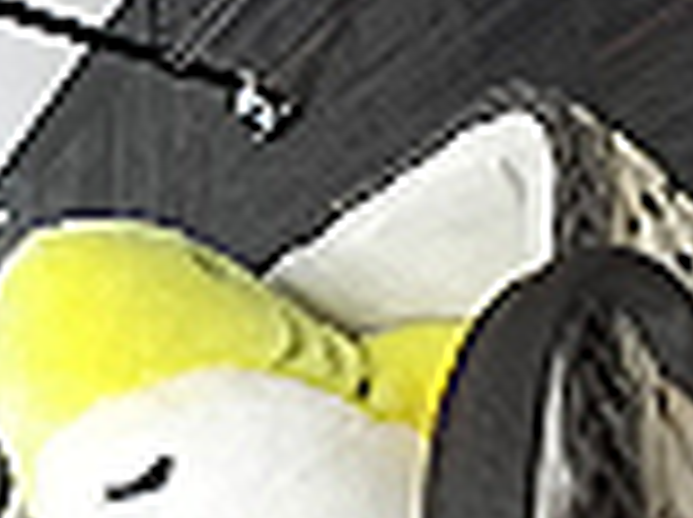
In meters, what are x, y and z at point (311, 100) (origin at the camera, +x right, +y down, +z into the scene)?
(-0.051, -0.226, 1.098)

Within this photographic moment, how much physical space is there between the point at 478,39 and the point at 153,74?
82.9 cm

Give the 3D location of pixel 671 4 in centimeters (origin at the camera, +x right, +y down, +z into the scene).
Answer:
(29.4, -23.1, 70.1)

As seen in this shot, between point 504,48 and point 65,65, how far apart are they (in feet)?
3.401

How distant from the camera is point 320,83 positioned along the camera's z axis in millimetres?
1088

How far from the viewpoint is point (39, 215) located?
188.4cm

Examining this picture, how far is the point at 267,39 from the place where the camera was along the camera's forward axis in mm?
1207

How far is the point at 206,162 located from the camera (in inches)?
51.59

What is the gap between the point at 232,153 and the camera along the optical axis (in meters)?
1.245

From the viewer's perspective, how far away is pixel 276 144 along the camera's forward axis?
1.152m

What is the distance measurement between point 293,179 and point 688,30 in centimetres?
57.2

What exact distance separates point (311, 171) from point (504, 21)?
35.1 centimetres

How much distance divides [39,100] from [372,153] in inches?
37.82

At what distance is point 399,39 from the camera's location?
97.2 centimetres

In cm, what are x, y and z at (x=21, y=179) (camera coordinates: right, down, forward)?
(-80.5, -19.6, 188.0)

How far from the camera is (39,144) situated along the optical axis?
176.3cm

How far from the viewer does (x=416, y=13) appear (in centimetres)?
95.1

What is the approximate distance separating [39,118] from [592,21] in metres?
1.301
